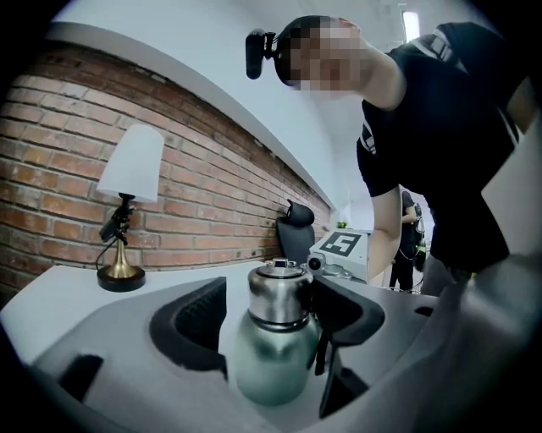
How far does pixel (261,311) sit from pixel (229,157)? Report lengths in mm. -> 654mm
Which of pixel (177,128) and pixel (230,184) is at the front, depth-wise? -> pixel (177,128)
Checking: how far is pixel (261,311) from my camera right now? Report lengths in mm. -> 76mm
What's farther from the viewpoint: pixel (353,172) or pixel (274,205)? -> pixel (353,172)
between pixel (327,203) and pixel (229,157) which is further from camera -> pixel (327,203)
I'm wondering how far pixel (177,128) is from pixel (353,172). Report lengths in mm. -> 3006mm
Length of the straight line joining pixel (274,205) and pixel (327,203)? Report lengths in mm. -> 1438mm
